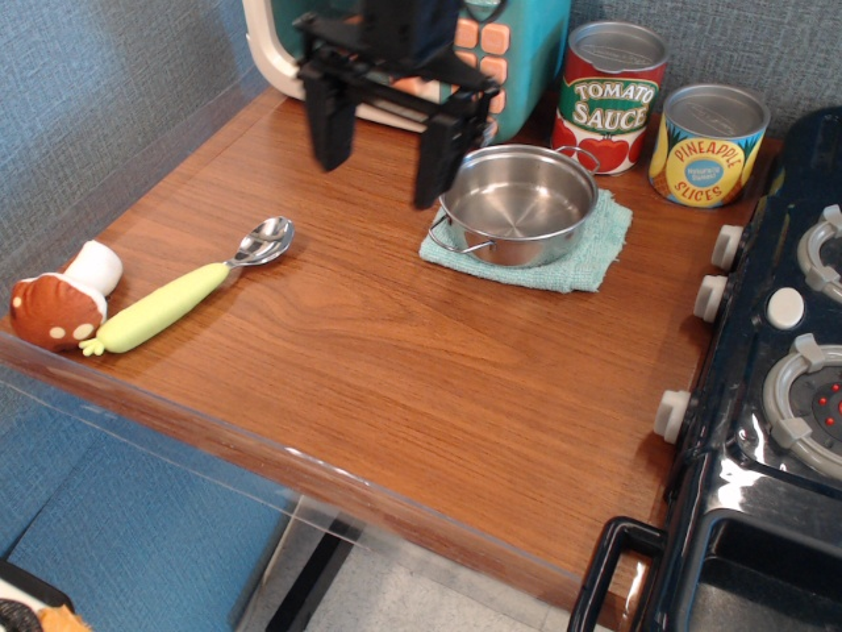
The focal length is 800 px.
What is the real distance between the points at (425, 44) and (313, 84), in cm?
5.8
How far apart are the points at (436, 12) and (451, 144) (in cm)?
5.6
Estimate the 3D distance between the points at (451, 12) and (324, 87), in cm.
6.7
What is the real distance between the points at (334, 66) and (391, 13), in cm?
4.9
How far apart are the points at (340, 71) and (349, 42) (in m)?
0.020
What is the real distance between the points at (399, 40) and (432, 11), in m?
0.018
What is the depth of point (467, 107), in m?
0.350
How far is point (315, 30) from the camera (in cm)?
36.3
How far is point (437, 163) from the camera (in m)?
0.362
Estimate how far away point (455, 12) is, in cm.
36.2
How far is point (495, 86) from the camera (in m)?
0.343
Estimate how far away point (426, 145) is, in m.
0.359
